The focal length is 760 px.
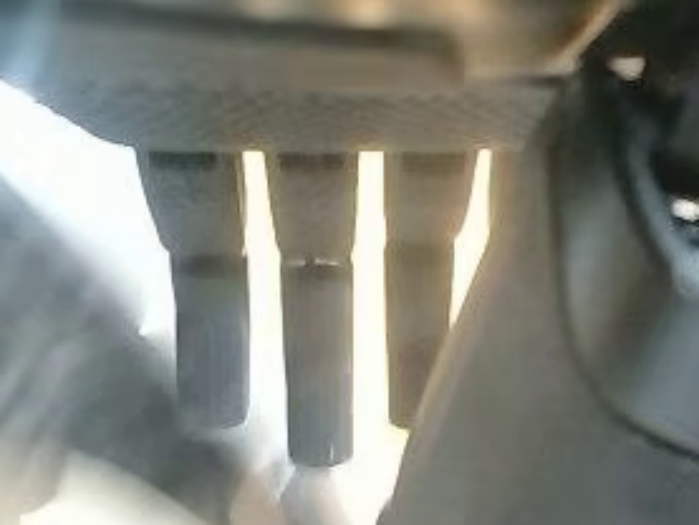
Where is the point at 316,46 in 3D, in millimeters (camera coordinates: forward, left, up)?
(65, 3, 17)

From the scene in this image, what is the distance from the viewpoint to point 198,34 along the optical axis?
0.066 meters

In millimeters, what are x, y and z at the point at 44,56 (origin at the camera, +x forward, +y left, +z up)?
(71, 26, 17)

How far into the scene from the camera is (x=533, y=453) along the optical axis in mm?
61

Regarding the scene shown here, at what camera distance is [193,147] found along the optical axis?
87 mm

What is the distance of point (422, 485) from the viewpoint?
0.076m

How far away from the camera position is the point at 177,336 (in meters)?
0.137

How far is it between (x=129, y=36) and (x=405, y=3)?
24 mm

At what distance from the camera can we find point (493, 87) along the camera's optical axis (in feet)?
0.224

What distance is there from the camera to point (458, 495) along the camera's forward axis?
71mm

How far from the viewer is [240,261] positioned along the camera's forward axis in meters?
0.123

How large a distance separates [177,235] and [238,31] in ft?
0.199

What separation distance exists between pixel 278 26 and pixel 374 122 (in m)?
0.017

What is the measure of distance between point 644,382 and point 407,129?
0.038 m

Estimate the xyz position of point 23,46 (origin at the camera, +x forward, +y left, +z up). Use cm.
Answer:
(7.0, 2.7, 1.8)

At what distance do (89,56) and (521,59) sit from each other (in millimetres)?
37

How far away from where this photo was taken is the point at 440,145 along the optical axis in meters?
0.082
